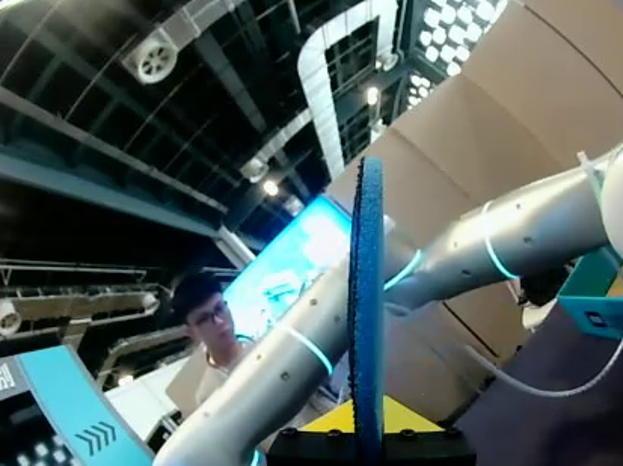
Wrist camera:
1. How far is point (510,159) from where the picture was taken? Roughly is fine.
1.9 m
2. Estimate how far from the lens point (225,260) is. Roughly is fine.
7.0 m
3. Is point (319,41) nearer the camera than point (294,296), or is it the reverse?
Point (294,296)
4. Say the depth of point (291,74). Roughly is fine.
5.1 m
5. Work out whether point (282,174) or point (477,350) is the more distant one.
Point (282,174)
6. How far apart are point (282,174) and point (510,159) in real space, point to point? Roughly is fine.
5.3 m
